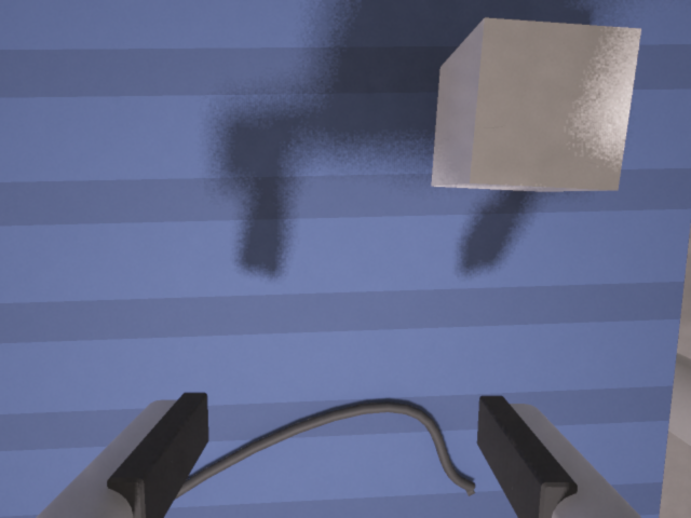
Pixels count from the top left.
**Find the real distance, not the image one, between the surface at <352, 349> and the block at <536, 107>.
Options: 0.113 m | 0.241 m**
0.113 m

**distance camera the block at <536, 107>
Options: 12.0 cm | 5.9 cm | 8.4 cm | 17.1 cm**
12.0 cm

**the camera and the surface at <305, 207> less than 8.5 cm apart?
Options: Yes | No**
No

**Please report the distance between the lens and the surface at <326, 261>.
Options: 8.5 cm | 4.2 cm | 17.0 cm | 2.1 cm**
17.0 cm

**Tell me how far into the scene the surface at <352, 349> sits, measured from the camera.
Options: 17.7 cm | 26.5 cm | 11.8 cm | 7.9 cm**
17.7 cm

